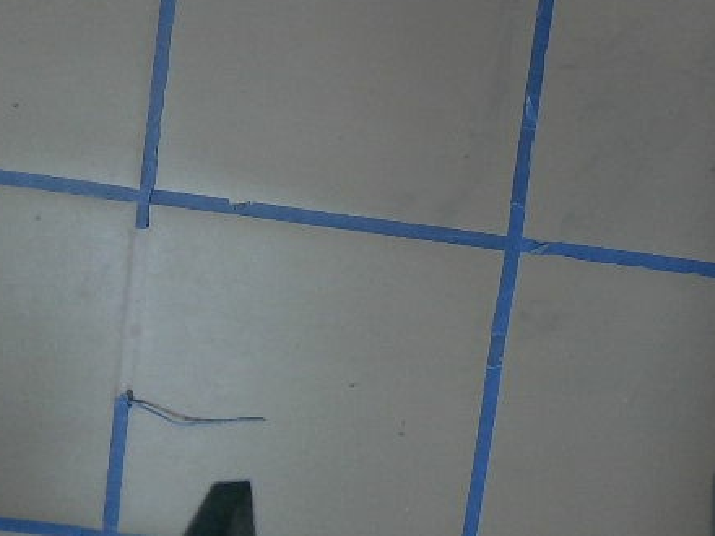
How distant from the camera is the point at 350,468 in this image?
528mm

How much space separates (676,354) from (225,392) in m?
0.306

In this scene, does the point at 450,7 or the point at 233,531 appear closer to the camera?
the point at 233,531

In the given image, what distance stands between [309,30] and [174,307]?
0.675ft

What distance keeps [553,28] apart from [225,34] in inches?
8.43

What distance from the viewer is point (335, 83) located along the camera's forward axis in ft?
1.617

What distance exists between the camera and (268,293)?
516mm

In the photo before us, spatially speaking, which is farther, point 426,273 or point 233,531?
point 426,273

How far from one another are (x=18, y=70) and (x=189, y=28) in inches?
4.58

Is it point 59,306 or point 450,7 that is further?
point 59,306

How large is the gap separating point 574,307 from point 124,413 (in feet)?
1.027

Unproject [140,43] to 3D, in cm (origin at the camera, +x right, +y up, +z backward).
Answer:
(-14.1, 14.7, -50.0)

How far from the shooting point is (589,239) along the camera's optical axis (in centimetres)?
49.3

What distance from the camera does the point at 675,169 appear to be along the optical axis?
481 millimetres

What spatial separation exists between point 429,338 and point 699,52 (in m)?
0.259

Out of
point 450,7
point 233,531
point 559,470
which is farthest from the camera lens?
point 559,470

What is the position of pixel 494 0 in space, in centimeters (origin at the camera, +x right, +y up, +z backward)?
(8.9, 17.4, -47.7)

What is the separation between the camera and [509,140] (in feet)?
1.602

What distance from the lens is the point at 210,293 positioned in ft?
1.704

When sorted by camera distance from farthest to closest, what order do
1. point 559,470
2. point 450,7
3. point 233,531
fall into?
point 559,470, point 450,7, point 233,531

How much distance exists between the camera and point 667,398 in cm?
50.3

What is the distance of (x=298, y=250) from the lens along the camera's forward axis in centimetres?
51.1

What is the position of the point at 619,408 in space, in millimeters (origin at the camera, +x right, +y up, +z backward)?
(178, -96, -507)
